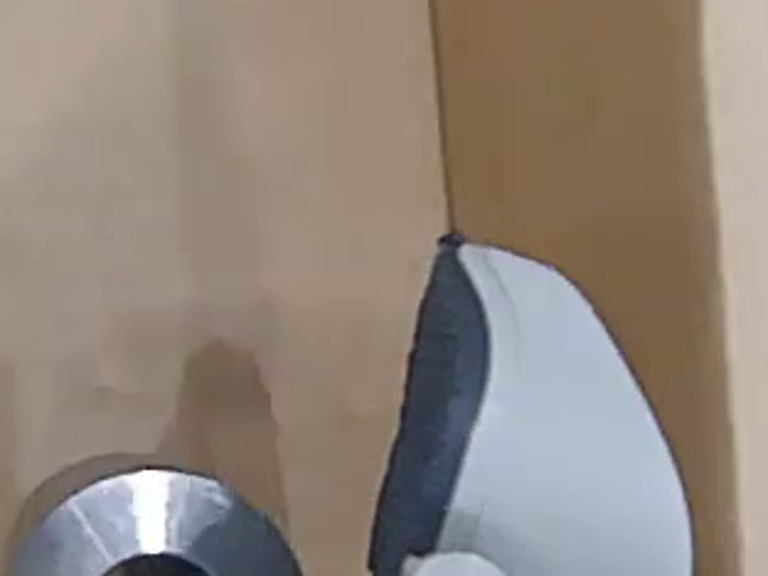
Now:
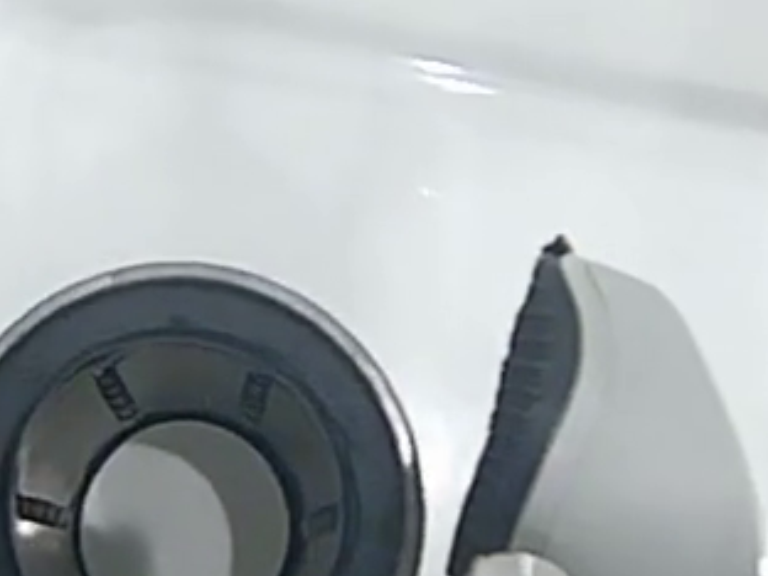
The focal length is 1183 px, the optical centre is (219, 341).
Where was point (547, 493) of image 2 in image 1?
moved
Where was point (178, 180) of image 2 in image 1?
out of view
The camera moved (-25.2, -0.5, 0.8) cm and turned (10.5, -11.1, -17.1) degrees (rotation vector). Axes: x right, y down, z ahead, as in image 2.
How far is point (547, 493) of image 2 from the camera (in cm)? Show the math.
In image 1: it moved, so can't triangulate
Depth by eye ≈ 9.8 cm
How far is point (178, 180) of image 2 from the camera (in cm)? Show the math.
In image 1: out of view, so can't triangulate
Depth by eye ≈ 19.8 cm
